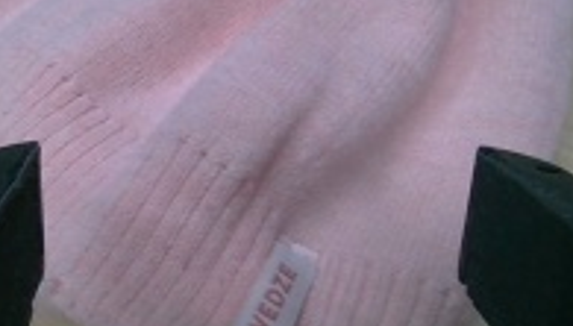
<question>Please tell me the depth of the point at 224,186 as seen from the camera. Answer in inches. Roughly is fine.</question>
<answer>About 5 in</answer>
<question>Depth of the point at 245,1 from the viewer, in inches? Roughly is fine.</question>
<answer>About 7 in</answer>
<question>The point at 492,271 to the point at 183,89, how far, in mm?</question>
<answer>About 93 mm</answer>
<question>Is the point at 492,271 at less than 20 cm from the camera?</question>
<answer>Yep</answer>
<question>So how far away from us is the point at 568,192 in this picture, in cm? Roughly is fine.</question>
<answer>About 9 cm</answer>
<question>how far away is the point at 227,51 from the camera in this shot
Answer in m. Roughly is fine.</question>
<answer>About 0.15 m</answer>
